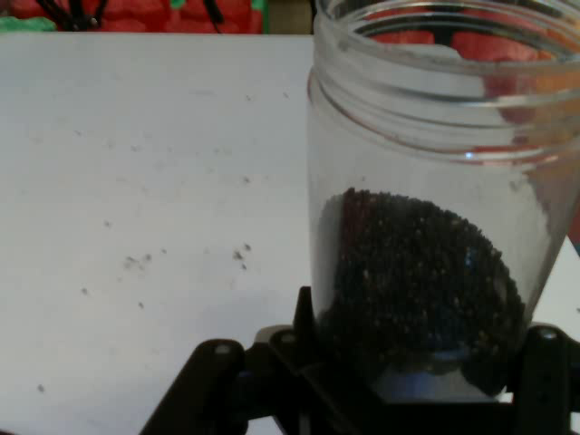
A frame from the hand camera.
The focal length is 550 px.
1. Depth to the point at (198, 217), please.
42.2 centimetres
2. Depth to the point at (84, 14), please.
86.5 centimetres
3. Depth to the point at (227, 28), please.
89.8 centimetres
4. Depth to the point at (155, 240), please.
40.1 centimetres
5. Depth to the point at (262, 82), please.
60.9 centimetres
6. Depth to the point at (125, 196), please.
44.5 centimetres
